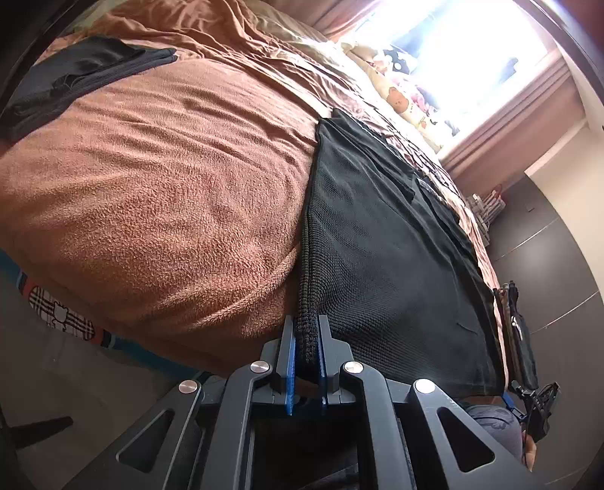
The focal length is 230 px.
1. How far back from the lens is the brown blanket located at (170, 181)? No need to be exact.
13 cm
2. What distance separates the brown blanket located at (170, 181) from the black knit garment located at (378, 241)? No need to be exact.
20 cm
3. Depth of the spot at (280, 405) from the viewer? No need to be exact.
6 cm
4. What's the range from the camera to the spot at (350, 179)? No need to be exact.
27 cm
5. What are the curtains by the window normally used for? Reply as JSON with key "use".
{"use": "blocking light and giving privacy"}
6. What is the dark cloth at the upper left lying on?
the orange-brown blanket
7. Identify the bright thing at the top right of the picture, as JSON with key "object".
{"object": "window"}
